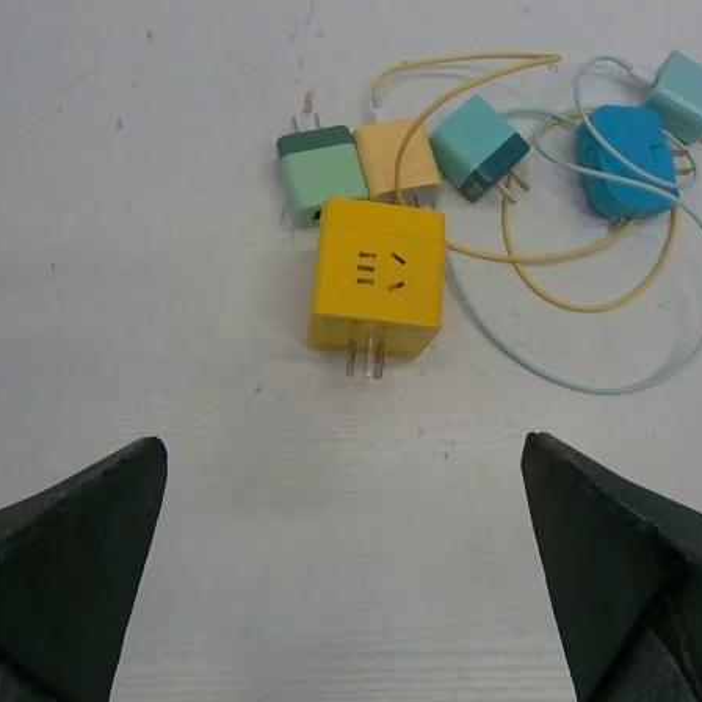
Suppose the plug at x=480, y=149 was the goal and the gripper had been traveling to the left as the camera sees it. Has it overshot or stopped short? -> overshot
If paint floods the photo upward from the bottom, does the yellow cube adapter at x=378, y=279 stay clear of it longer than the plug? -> no
